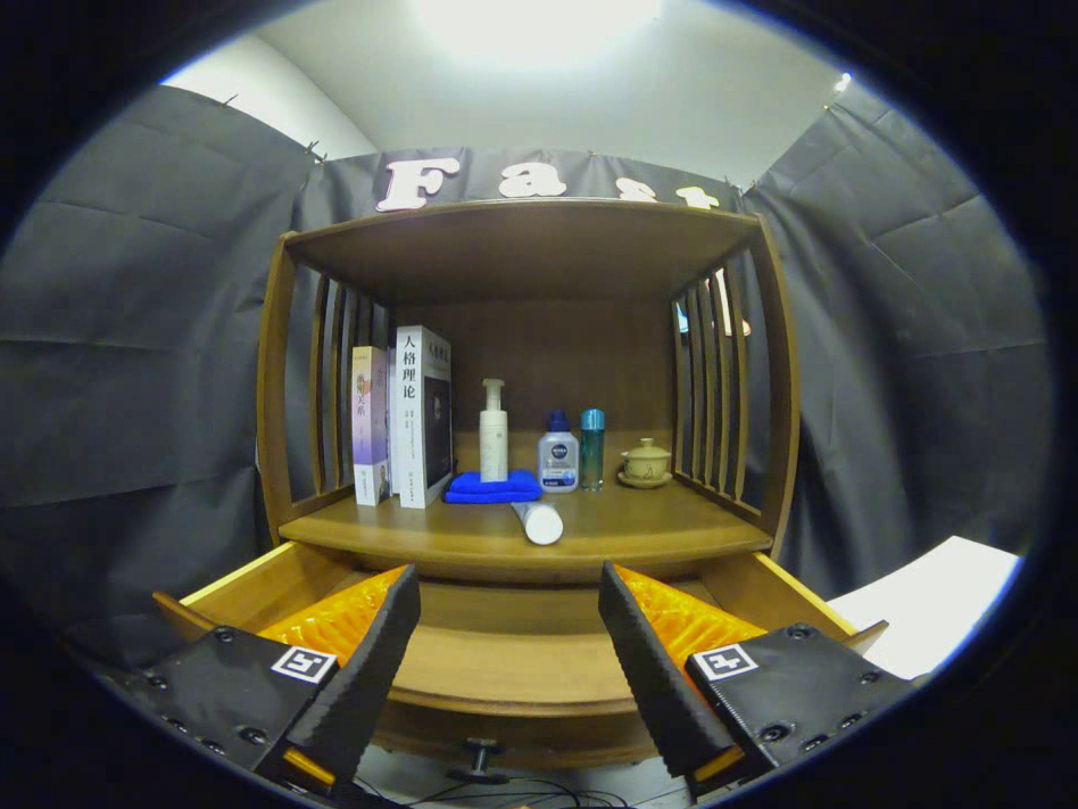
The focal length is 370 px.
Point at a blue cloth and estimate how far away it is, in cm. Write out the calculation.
Position in the image: (467, 490)
Opposite edges: (447, 489), (539, 485)
Size in the image = √((539 − 447)² + (489 − 485)²) = 92 px
Actual size ≈ 12.7 cm
Distance from the camera = focal length × actual size / size in the image = 370 × 12.7 / 92 = 51.1 cm
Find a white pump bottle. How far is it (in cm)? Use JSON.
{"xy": [492, 417], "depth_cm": 55.9}
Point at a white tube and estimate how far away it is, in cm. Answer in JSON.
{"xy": [538, 516], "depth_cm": 34.0}
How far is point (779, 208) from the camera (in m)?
0.964
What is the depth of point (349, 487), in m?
0.504
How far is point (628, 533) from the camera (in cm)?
36.2
